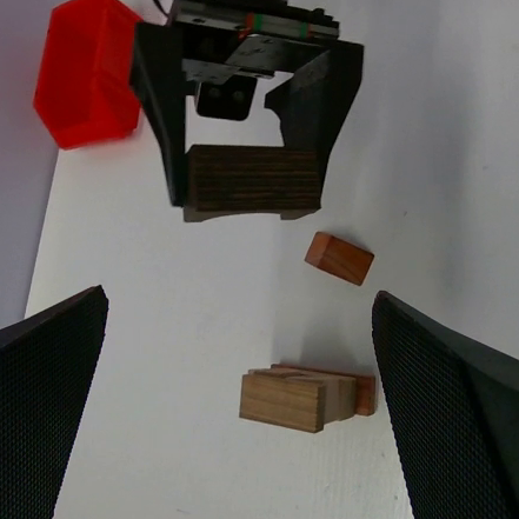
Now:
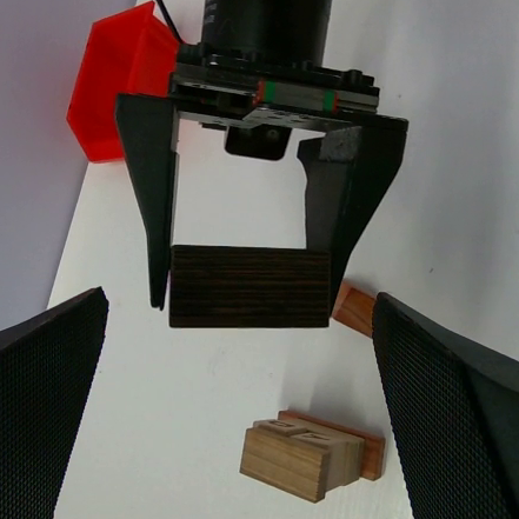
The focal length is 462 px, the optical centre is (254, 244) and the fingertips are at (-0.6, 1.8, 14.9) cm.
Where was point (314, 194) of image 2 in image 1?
[290, 122]
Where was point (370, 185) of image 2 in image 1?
[340, 96]
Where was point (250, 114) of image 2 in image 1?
[236, 51]
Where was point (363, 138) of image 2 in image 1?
[331, 59]
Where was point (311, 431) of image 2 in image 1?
[304, 374]
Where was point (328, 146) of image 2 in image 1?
[299, 80]
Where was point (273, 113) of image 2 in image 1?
[259, 42]
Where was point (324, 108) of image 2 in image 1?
[300, 35]
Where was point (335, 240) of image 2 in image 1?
[318, 140]
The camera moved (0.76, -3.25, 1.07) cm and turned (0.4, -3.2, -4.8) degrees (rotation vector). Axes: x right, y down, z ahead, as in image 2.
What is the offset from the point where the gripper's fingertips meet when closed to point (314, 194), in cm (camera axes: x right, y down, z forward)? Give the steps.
In image 1: (290, 122)
Lens distortion: small
With the camera's turn undone = (290, 122) rotated by (-0.4, 3.2, 4.8) degrees = (326, 129)
Parallax in y = 129 − 194 = -65 px
Pixels from centre = 129 − 244 = -115 px
Depth = (focal length × move down − pixels from centre × move ahead) / parallax = (462 × (-3.25) − (-115) × 1.07) / (-65) = (-1501.5 − (-123.05)) / (-65) = -1378.45 / (-65) = 21.2 cm
Right of the camera = (x − centre x) × depth / focal length = (314 − 254) × 21.2 / 462 = 2.8 cm
Down from the camera = (y − centre y) × depth / focal length = (194 − 244) × 21.2 / 462 = -2.3 cm
From the fingertips = (right, down, depth) − fingertips = (2.8, -2.3, 21.2) − (-0.6, 1.8, 14.9) = (3.4, -4.1, 6.3) cm
Would closing now pinch that exact spot? no
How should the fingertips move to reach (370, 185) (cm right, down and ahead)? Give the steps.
In image 1: (340, 96)
Lens distortion: small
With the camera's turn undone = (340, 96) rotated by (-0.4, 3.2, 4.8) degrees = (379, 107)
Parallax in y = 107 − 185 = -78 px
Pixels from centre = 107 − 244 = -137 px
Depth = (focal length × move down − pixels from centre × move ahead) / parallax = (462 × (-3.25) − (-137) × 1.07) / (-78) = (-1501.5 − (-146.59)) / (-78) = -1354.91 / (-78) = 17.4 cm
Right of the camera = (x − centre x) × depth / focal length = (370 − 254) × 17.4 / 462 = 4.4 cm
Down from the camera = (y − centre y) × depth / focal length = (185 − 244) × 17.4 / 462 = -2.2 cm
From the fingertips = (right, down, depth) − fingertips = (4.4, -2.2, 17.4) − (-0.6, 1.8, 14.9) = (5.0, -4.0, 2.5) cm
Would closing now pinch that exact spot? no
